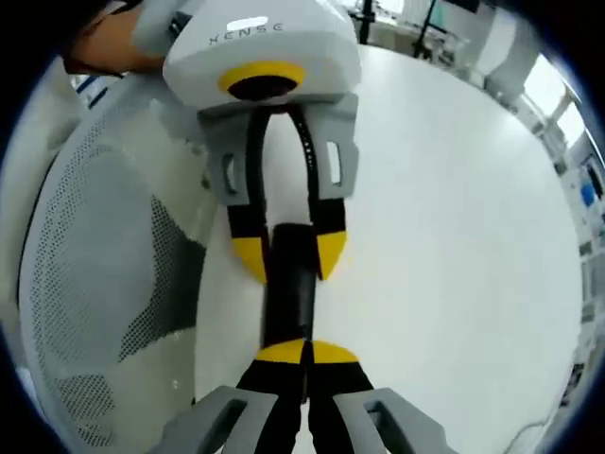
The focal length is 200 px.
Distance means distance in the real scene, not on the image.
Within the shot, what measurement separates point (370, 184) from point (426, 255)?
0.094m

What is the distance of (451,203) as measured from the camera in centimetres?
19.1

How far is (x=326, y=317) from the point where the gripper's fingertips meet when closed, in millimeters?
34

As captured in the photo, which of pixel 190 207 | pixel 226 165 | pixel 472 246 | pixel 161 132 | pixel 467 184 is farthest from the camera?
pixel 190 207

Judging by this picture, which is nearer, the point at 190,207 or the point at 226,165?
the point at 226,165

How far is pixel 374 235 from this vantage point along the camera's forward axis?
180mm

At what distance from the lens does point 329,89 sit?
0.221 ft

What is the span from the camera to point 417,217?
0.608 feet

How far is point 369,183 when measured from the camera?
0.196 metres

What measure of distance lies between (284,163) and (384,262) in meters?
0.144

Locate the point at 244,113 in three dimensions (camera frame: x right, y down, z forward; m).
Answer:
(-0.033, -0.071, 0.091)

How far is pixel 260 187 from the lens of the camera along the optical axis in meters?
0.132

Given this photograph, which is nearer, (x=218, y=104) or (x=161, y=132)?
(x=218, y=104)

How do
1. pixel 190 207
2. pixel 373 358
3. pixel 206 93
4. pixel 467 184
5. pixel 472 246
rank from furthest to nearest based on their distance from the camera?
pixel 190 207
pixel 467 184
pixel 472 246
pixel 373 358
pixel 206 93

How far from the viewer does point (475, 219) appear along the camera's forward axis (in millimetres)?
185

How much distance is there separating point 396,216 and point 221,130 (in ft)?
0.562

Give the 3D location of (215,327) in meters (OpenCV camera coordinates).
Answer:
(-0.079, 0.076, 0.154)

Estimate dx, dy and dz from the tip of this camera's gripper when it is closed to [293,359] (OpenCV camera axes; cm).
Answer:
(-1.6, -0.2, -4.8)

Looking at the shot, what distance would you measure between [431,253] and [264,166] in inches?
7.80

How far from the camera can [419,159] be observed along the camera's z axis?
0.209 m

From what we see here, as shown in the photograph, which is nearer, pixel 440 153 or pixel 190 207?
pixel 440 153

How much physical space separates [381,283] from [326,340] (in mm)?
70

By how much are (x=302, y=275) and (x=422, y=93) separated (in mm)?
421

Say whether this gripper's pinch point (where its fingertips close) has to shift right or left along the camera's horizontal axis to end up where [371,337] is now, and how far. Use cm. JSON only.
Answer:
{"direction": "right", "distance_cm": 4.8}

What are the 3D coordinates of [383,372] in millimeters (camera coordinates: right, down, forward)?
(71, 117, 143)

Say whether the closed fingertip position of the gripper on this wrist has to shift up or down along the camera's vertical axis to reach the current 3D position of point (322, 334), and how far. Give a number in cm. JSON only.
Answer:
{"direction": "down", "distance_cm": 2.2}

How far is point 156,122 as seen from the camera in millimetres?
583
